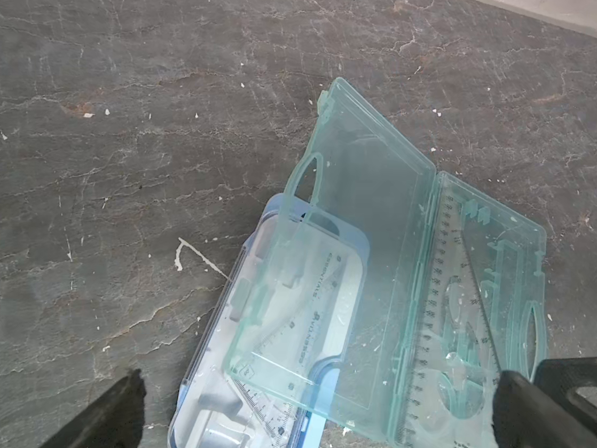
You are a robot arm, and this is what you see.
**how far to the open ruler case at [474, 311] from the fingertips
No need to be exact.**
That's about 313 millimetres.

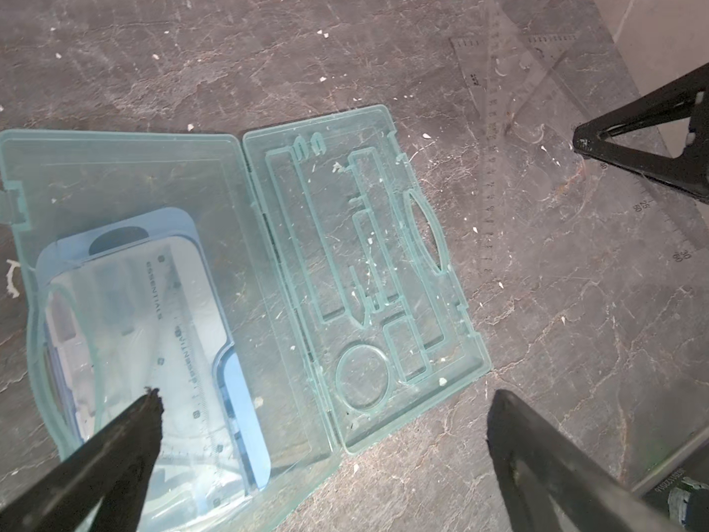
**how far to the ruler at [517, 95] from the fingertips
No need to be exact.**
That's about 444 millimetres.

